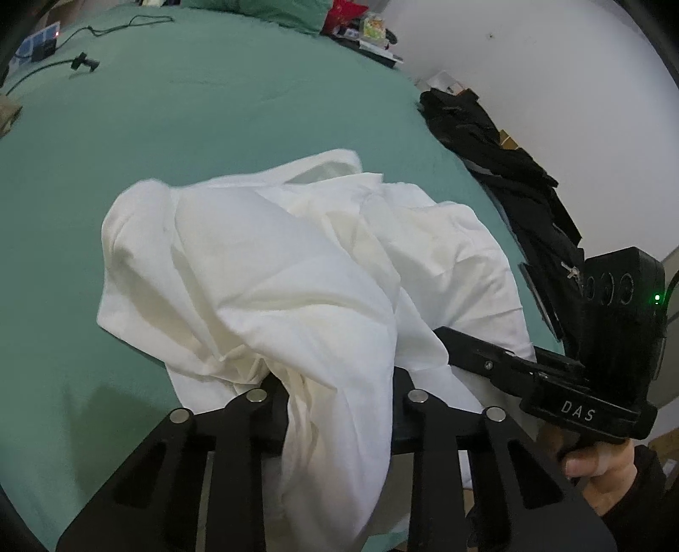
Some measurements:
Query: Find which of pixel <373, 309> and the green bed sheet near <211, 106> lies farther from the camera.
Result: green bed sheet near <211, 106>
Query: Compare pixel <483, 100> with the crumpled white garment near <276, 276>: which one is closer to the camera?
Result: crumpled white garment near <276, 276>
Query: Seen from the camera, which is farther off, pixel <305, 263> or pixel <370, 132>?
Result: pixel <370, 132>
